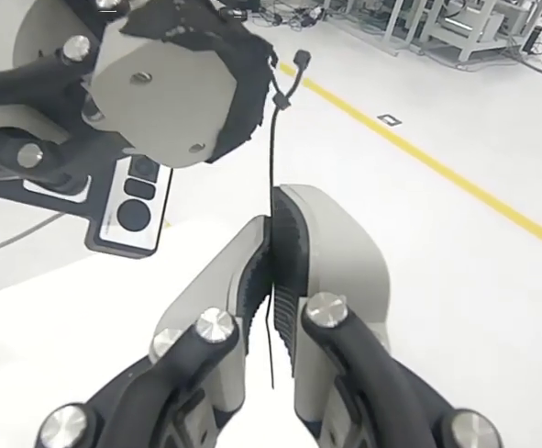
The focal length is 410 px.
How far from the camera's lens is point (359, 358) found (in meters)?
0.077

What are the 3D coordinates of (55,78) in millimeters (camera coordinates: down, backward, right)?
(-41, -113, -61)

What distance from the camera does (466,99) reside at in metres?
2.958

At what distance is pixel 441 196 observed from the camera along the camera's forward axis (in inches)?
79.07

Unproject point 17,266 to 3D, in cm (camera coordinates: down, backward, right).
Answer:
(13.1, -127.6, -79.5)

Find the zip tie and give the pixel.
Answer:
(281,100)

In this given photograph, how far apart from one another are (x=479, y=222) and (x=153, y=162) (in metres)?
1.967

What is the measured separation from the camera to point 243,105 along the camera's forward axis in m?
0.134

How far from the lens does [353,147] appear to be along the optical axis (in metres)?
2.201

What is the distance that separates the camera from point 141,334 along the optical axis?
445 millimetres

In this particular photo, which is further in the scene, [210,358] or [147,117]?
[147,117]

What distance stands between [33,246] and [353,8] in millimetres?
3808

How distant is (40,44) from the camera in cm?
13.2

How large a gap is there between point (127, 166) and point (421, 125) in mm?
2592

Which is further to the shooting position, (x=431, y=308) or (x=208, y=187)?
(x=208, y=187)

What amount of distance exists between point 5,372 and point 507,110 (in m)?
3.365

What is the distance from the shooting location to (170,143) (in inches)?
5.39

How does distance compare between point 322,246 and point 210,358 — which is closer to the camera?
point 210,358
